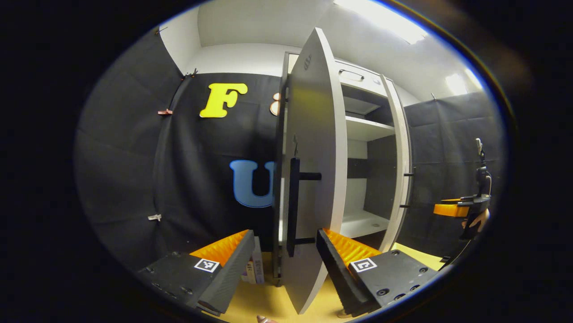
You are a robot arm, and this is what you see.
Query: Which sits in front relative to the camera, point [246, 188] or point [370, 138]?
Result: point [370, 138]
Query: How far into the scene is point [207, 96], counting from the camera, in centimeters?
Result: 75.6
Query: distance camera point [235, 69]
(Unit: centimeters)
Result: 84.5
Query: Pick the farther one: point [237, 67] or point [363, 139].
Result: point [237, 67]
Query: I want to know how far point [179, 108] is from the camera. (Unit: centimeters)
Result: 68.0
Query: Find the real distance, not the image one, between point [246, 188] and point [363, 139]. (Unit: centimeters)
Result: 73.5
